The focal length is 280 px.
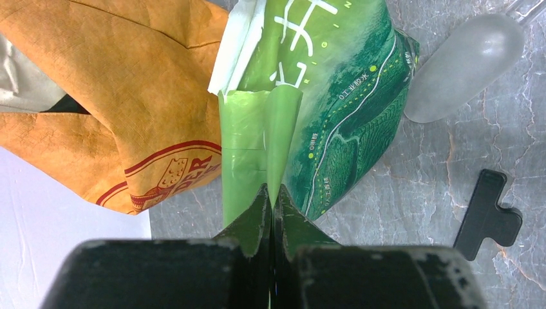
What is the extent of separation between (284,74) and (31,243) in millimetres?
498

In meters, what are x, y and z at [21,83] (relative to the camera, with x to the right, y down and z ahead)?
(-0.303, -0.085, 0.327)

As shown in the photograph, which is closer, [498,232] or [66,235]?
[498,232]

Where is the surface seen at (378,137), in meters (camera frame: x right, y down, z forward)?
(0.097, -0.017, 0.264)

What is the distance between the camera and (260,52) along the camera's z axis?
151 millimetres

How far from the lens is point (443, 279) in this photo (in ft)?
0.102

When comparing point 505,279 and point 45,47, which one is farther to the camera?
point 505,279

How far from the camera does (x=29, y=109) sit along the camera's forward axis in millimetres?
314

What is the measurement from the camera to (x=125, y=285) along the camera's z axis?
31mm

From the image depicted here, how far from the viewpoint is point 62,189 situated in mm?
453

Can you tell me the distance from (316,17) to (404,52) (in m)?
0.083

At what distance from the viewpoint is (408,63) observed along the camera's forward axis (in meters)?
0.217

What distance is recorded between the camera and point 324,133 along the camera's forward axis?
0.656 feet

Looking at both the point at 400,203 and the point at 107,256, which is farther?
the point at 400,203

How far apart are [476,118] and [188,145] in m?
0.291

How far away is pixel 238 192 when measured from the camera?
0.502 feet

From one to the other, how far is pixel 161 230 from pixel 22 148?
347 millimetres

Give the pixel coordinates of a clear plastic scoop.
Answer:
(470, 64)
